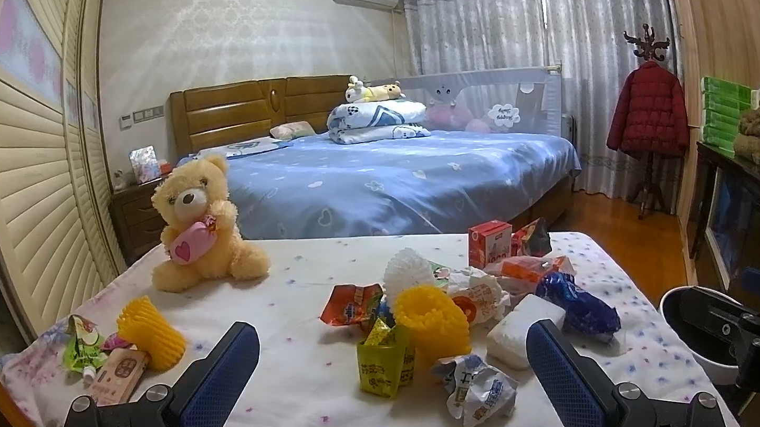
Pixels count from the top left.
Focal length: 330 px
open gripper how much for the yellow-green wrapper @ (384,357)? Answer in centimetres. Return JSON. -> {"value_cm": 4.9}
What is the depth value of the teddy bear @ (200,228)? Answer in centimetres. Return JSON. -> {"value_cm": 40.8}
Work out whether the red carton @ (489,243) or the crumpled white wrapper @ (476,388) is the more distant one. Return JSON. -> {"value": "red carton"}
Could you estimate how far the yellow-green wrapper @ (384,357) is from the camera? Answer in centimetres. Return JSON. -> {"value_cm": 25.3}
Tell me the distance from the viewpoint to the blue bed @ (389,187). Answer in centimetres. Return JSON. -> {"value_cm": 74.4}
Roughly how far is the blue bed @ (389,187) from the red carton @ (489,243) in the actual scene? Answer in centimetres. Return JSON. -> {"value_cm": 41.3}
